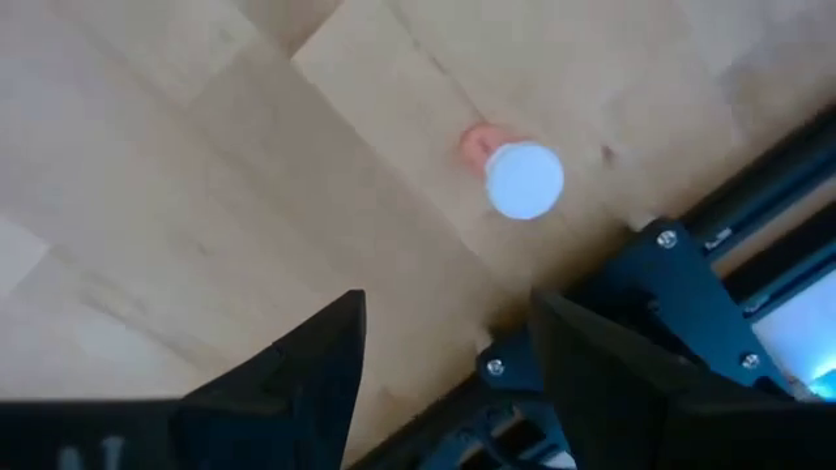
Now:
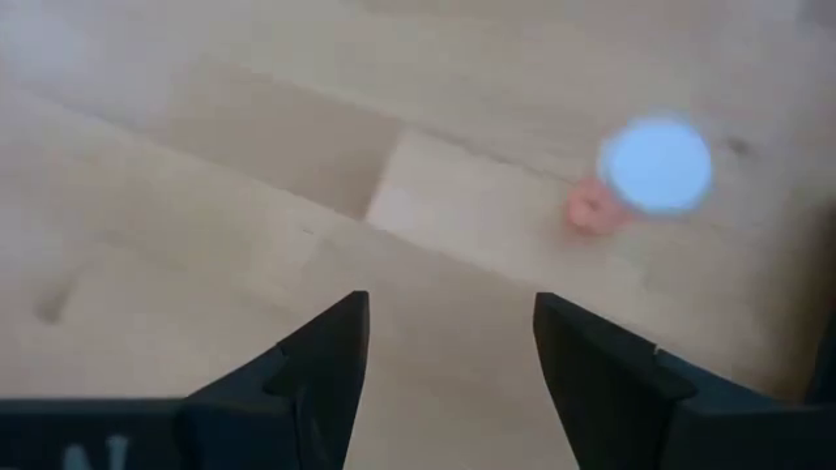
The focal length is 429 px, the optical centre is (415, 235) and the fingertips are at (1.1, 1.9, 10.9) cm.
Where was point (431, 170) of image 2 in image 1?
[371, 43]
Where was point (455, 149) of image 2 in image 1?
[399, 28]
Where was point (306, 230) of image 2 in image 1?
[226, 37]
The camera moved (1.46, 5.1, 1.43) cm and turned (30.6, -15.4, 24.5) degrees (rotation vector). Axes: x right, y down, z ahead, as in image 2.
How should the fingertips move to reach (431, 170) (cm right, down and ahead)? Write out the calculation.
In image 1: (371, 43)
Lens distortion: small
Without the rotation = (371, 43) rotated by (-30.6, 15.4, -24.5) degrees = (463, 287)
Shift in y = 287 - 170 = 117 px
Pixels from centre = 287 - 235 = 52 px
Depth = (focal length * move down - pixels from centre * move ahead) / shift = (429 * 5.1 - 52 * 1.43) / 117 = (2187.9 - 74.36) / 117 = 2113.54 / 117 = 18.1 cm
Right of the camera = (x - centre x) * depth / focal length = (431 - 415) * 18.1 / 429 = 0.7 cm
Down from the camera = (y - centre y) * depth / focal length = (170 - 235) * 18.1 / 429 = -2.7 cm
From the fingertips = (right, down, depth) - fingertips = (0.7, -2.7, 18.1) - (1.1, 1.9, 10.9) = (-0.4, -4.6, 7.2) cm
If I closed now, would that point be between the fingertips? no
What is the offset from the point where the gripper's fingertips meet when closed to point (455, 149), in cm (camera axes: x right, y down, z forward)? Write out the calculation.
In image 1: (399, 28)
Lens distortion: small
Without the rotation = (399, 28) rotated by (-30.6, 15.4, -24.5) degrees = (480, 264)
Shift in y = 264 - 149 = 115 px
Pixels from centre = 264 - 235 = 29 px
Depth = (focal length * move down - pixels from centre * move ahead) / shift = (429 * 5.1 - 29 * 1.43) / 115 = (2187.9 - 41.47) / 115 = 2146.43 / 115 = 18.7 cm
Right of the camera = (x - centre x) * depth / focal length = (455 - 415) * 18.7 / 429 = 1.7 cm
Down from the camera = (y - centre y) * depth / focal length = (149 - 235) * 18.7 / 429 = -3.7 cm
From the fingertips = (right, down, depth) - fingertips = (1.7, -3.7, 18.7) - (1.1, 1.9, 10.9) = (0.6, -5.6, 7.8) cm
If I closed now, would that point be between the fingertips? no
